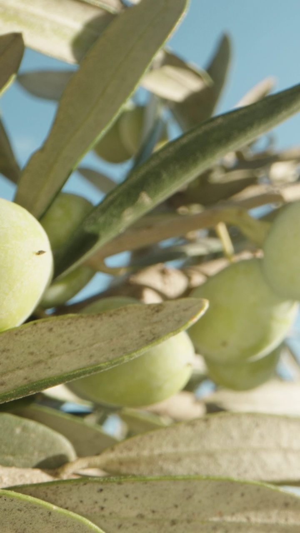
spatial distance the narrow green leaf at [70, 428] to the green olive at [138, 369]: 1.5 cm
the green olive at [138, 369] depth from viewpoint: 13.2 cm
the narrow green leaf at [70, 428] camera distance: 13.3 cm
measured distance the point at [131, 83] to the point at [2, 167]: 3.8 cm
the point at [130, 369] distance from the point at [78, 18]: 6.0 cm
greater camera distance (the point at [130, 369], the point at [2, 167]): The point at [2, 167]
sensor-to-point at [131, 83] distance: 12.5 cm
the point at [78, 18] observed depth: 13.8 cm
